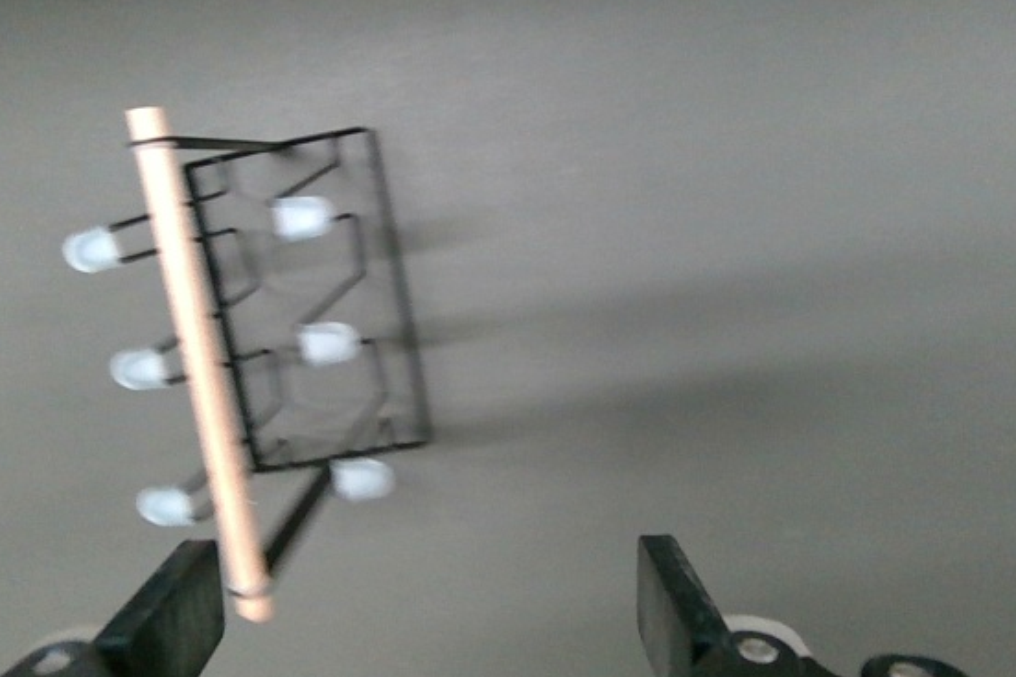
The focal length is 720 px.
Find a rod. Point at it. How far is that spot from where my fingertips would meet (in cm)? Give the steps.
Where the fingertips would meet: pixel (432, 584), depth ≈ 16.4 cm
Rod: pixel (197, 344), depth ≈ 32.8 cm
Forward = object depth - fingertip depth = 32.8 - 16.4 = 16.4 cm
Right of the fingertips ≈ -11.8 cm
Down from the fingertips ≈ -4.9 cm
Distance = √(forward² + right² + down²) = √(16.4² + (-11.8)² + (-4.9)²) = 20.8 cm
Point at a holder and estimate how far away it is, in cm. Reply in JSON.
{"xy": [407, 348], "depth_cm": 50.3}
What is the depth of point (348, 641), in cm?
54.8
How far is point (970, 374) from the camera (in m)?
0.479
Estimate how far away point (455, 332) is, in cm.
49.8
